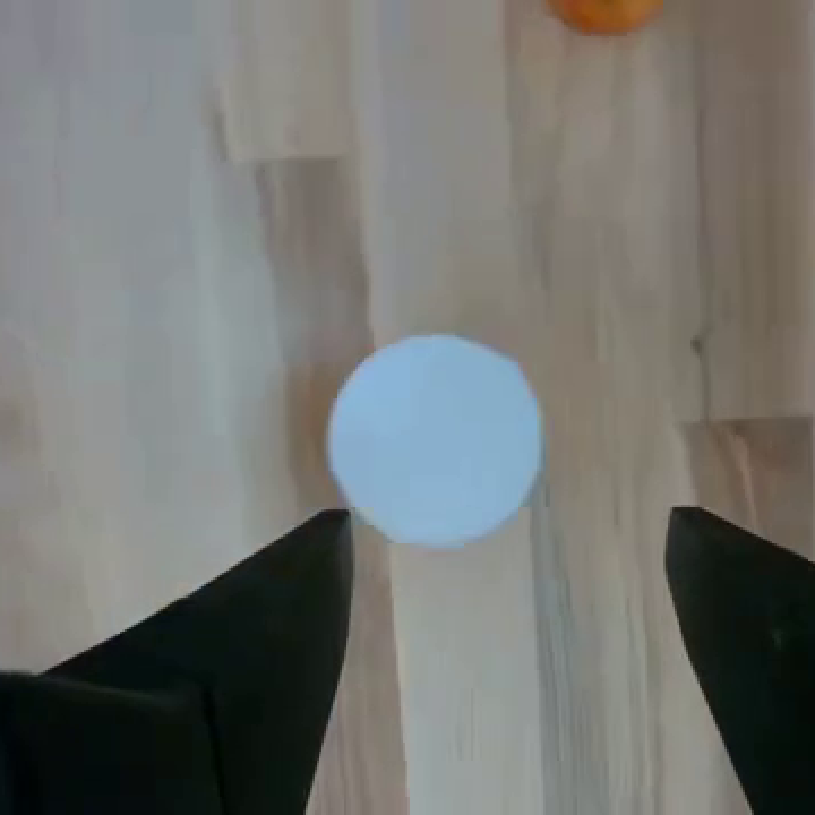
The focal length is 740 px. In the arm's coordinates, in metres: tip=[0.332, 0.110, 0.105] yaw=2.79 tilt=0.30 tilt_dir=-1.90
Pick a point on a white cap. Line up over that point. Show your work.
White cap: at (433, 444)
Where the gripper would land: (502, 494)
Gap right in the image ≈ -0.015 m
Gap up in the image ≈ 0.011 m
Image right, in the arm's axes = (cos(yaw), sin(yaw)) = (cos(2.79), sin(2.79)) = (-0.939, 0.344)
Image up, in the arm's axes = (-sin(yaw), cos(yaw)) = (-0.344, -0.939)
Move = gap right × image right + gap up × image up = -0.015 × (-0.939, 0.344) + 0.011 × (-0.344, -0.939) = (0.010, -0.015) m
Goal = tip + move = (0.332, 0.110) + (0.010, -0.015) = (0.342, 0.095) m
Distance to move = √(0.010² + (-0.015)²) = 0.018 m
Lined up already (within 0.02 m)? 0.018 < 0.02, so yes
